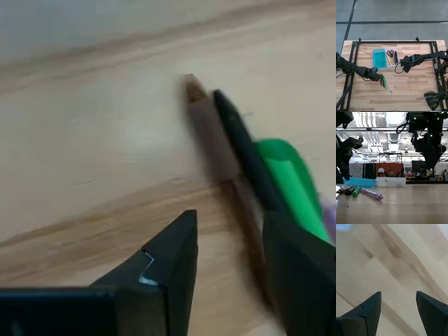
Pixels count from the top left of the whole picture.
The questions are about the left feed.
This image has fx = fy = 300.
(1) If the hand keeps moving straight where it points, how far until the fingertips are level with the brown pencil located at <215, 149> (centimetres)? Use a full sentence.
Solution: Ignoring sideways offset, the brown pencil located at <215, 149> is ahead of the fingertips along the gripper's axis by 3.9 centimetres.
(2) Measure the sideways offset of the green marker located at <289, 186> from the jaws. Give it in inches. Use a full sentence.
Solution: The TCP must translate sideways to align with the green marker located at <289, 186>, by 1.2 inches to the right.
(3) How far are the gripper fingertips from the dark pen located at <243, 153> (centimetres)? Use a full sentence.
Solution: The Euclidean distance from the gripper fingertips to the dark pen located at <243, 153> is 4.0 centimetres.
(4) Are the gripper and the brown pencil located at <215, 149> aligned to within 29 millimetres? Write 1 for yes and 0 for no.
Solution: 1
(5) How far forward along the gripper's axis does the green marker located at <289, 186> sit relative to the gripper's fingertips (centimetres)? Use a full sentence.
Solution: Along the tool axis, the green marker located at <289, 186> sits beyond the tool tip by 3.8 centimetres.
